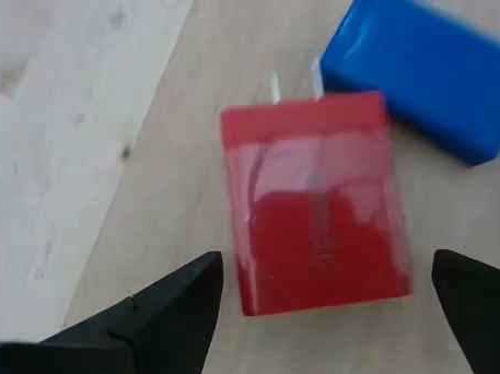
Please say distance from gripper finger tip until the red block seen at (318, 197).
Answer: 2.3 centimetres
